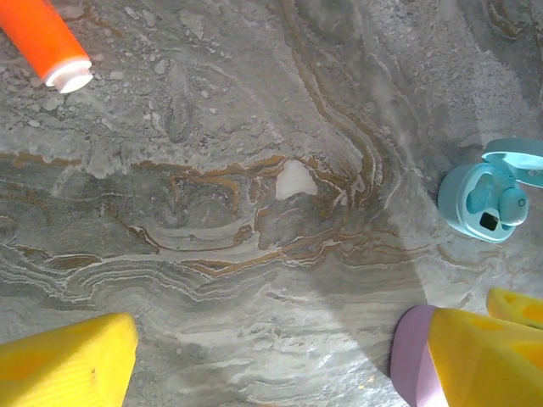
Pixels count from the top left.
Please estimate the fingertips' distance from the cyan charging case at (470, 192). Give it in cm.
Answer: around 14 centimeters
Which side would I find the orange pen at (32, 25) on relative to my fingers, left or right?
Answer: left
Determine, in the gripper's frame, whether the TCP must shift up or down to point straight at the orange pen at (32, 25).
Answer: up
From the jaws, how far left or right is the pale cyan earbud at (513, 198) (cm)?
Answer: 13 centimeters to the right
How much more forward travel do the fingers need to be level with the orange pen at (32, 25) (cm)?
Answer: around 4 centimeters
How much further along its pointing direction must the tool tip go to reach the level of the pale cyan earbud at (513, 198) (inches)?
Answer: around 4 inches
